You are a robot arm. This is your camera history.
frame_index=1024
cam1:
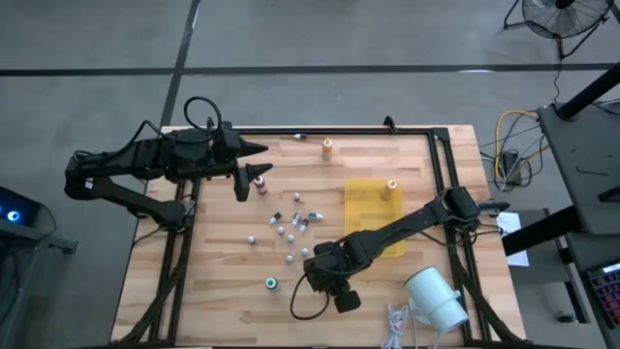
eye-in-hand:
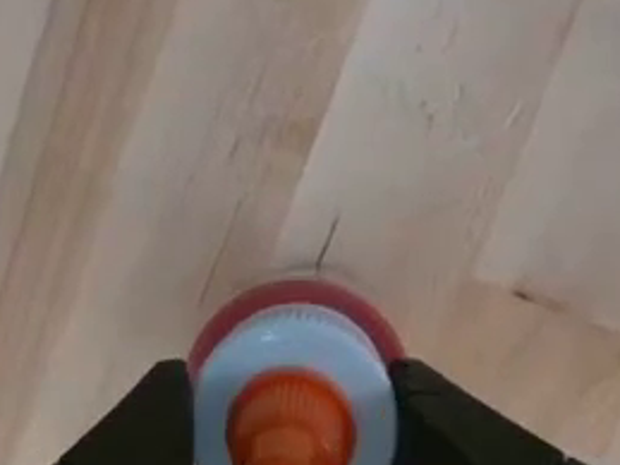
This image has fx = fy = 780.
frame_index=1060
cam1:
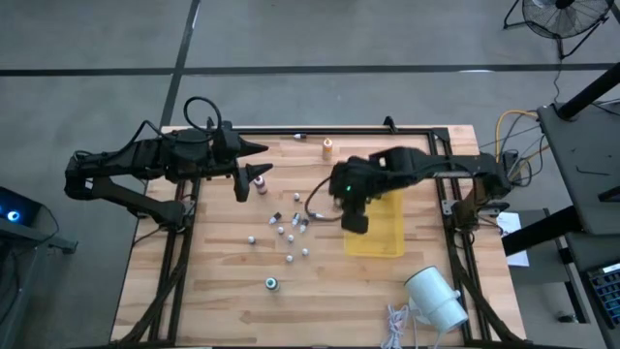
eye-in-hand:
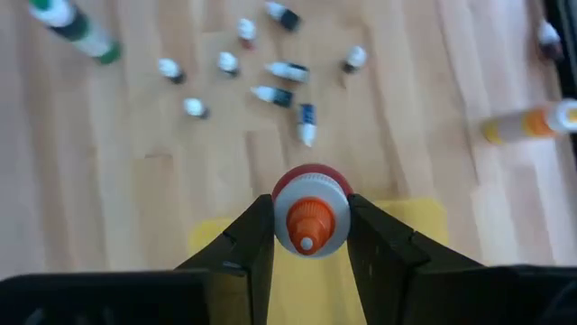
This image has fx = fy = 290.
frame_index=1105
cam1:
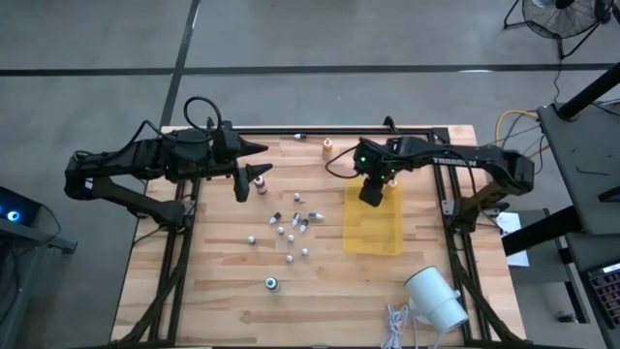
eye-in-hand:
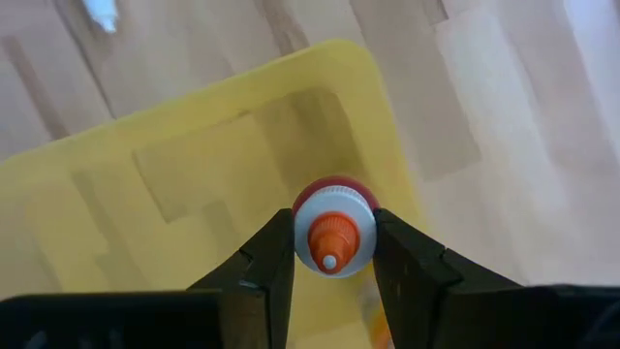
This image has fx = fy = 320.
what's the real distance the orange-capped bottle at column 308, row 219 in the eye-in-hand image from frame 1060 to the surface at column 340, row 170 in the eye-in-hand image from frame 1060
10.7 in
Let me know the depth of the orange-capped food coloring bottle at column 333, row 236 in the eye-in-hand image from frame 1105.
3.4 in
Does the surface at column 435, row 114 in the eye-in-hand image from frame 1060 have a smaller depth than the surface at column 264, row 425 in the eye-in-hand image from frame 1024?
no
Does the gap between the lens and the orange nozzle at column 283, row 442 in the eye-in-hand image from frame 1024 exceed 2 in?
yes
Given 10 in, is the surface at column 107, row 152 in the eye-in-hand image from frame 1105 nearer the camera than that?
yes
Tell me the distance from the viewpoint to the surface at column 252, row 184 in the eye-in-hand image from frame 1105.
8.5 in
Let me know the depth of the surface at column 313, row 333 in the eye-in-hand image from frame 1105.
8.9 in
